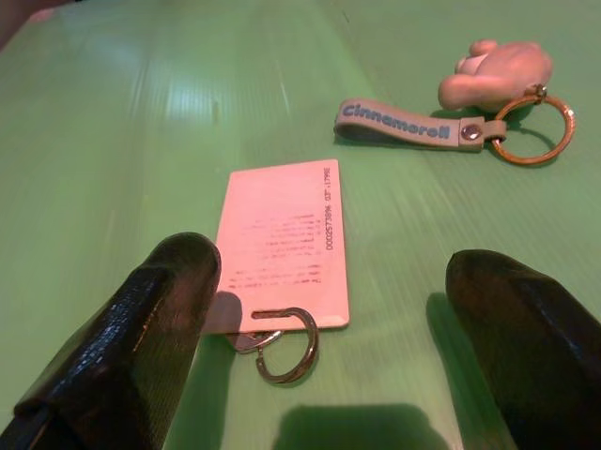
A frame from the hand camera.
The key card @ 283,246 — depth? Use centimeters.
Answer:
It's about 14.9 cm away.
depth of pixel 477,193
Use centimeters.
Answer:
Pixel 477,193 sits about 15.7 cm away.
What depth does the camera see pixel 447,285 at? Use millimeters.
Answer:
Pixel 447,285 sits about 103 mm away.
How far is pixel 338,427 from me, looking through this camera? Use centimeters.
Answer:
Estimated at 11.4 cm.
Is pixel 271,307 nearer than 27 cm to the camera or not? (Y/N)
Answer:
Y
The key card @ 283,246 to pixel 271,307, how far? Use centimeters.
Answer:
I get 2.6 cm.
